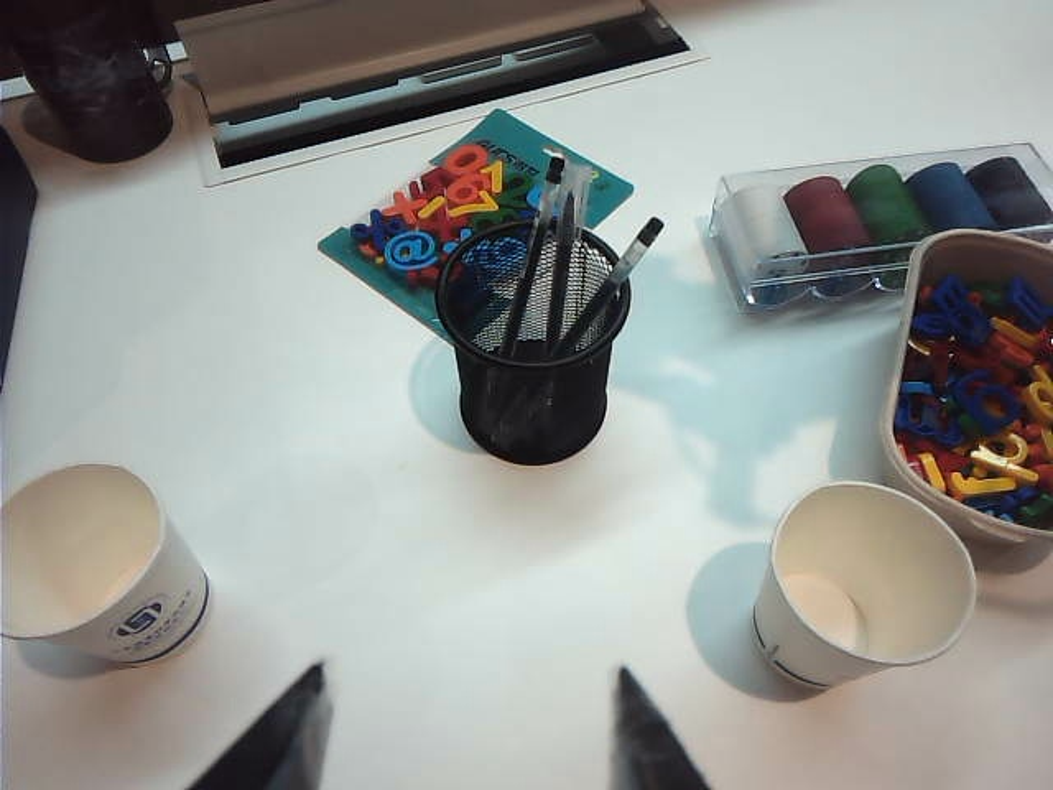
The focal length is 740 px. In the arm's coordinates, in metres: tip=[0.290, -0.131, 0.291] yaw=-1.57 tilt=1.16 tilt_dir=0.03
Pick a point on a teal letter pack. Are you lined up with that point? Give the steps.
Teal letter pack: at (476, 198)
Going straight down, the gripper lands: below the picture
Offset right in the picture ≈ -0.054 m
Offset up in the picture ≈ 0.379 m
Picture right, in the arm's axes = (cos(yaw), sin(yaw)) = (cos(-1.57), sin(-1.57)) = (0.001, -1.000)
Picture up, in the arm's axes = (-sin(yaw), cos(yaw)) = (1.000, 0.001)
Move = offset right × picture right + offset up × picture up = -0.054 × (0.001, -1.000) + 0.379 × (1.000, 0.001) = (0.379, 0.054) m
New position = tip + move = (0.290, -0.131) + (0.379, 0.054) = (0.669, -0.077) m
Distance to move = √(0.379² + 0.054²) = 0.383 m
Lined up (within 0.02 m)? 0.383 ≥ 0.02, so no
